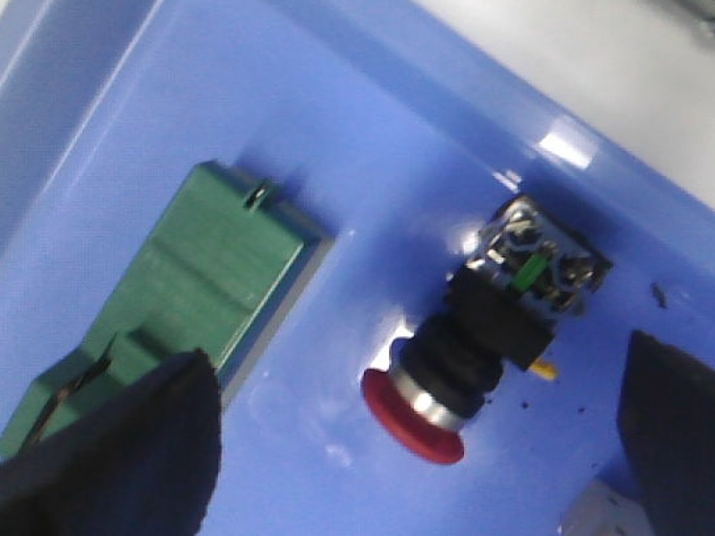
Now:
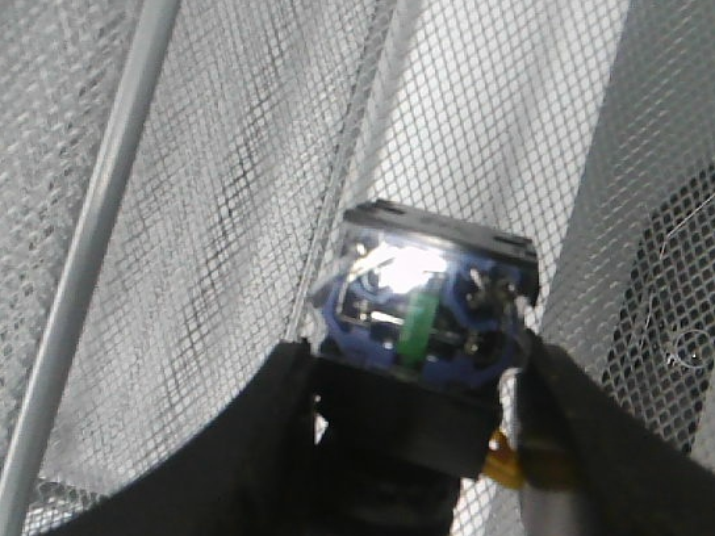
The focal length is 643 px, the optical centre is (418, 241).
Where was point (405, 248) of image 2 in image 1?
moved
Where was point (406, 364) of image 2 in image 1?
moved
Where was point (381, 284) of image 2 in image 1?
moved
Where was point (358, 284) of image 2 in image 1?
moved
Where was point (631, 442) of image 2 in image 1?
on the gripper
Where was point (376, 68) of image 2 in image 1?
out of view
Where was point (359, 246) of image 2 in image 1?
moved
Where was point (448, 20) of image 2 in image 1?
out of view
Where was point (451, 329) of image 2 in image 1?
moved
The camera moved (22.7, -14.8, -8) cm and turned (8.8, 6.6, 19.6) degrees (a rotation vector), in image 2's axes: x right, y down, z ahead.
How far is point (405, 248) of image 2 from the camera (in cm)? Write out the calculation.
Match in image 1: it moved, so can't triangulate
Estimated depth ≈ 11.0 cm
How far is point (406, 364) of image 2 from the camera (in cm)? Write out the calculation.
Match in image 1: it moved, so can't triangulate
Estimated depth ≈ 10.8 cm
